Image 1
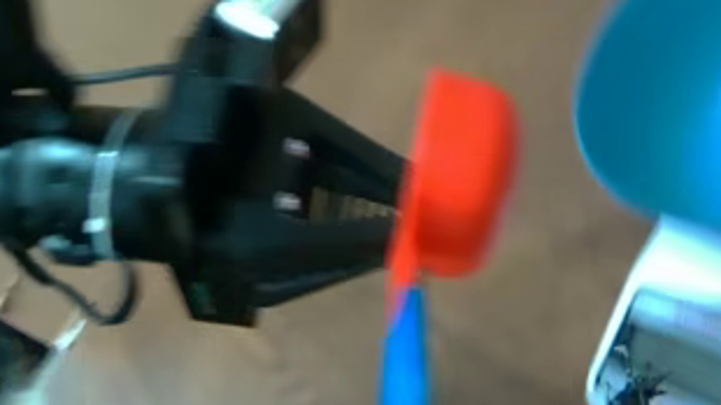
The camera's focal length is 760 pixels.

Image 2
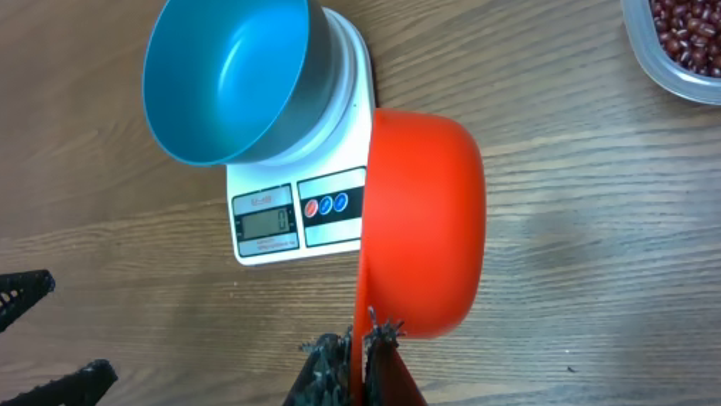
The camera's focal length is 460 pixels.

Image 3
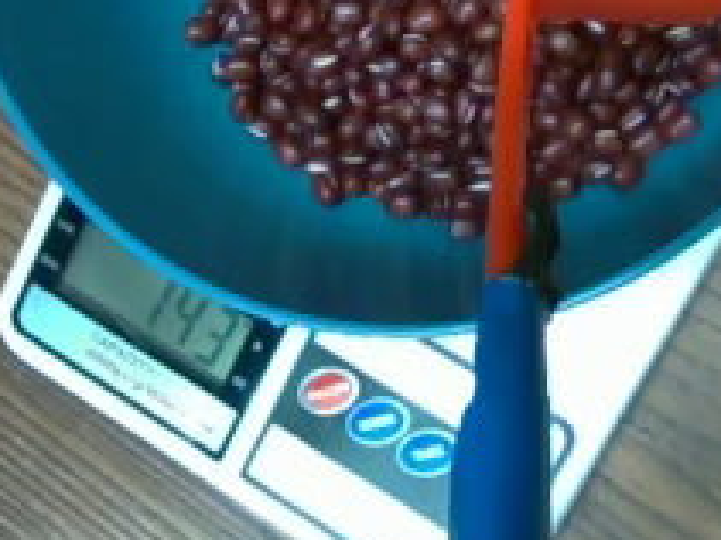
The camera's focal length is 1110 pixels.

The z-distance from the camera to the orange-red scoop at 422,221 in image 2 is 10.2 cm.
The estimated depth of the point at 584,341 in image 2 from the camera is 28.8 cm.
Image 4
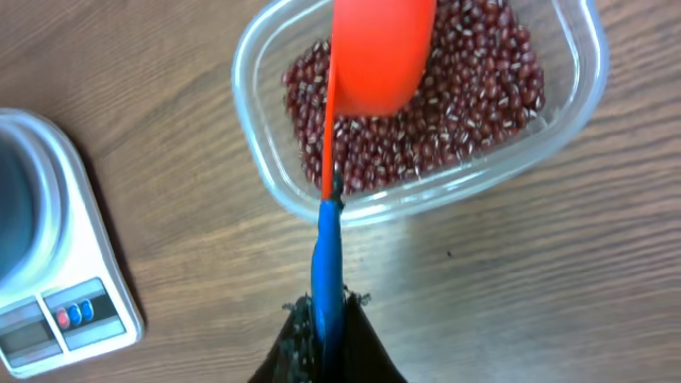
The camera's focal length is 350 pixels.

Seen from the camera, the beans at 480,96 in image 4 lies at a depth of 18.2 cm.
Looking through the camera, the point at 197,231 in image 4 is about 27.1 cm away.
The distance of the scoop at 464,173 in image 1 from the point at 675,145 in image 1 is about 19.2 cm.
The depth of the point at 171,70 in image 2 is 38.5 cm.
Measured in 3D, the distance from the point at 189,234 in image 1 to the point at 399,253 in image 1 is 6.8 cm.
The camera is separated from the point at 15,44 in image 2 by 72.0 cm.
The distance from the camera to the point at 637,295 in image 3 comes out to 24.5 cm.
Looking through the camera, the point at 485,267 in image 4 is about 22.0 cm away.
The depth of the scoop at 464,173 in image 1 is 21.7 cm.
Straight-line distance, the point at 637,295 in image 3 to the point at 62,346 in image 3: 14.6 cm.
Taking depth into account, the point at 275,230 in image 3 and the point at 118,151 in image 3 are 3.1 cm apart.
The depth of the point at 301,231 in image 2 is 38.3 cm.
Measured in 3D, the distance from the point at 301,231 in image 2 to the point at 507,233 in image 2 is 16.4 cm.
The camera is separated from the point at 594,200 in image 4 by 20.2 cm.
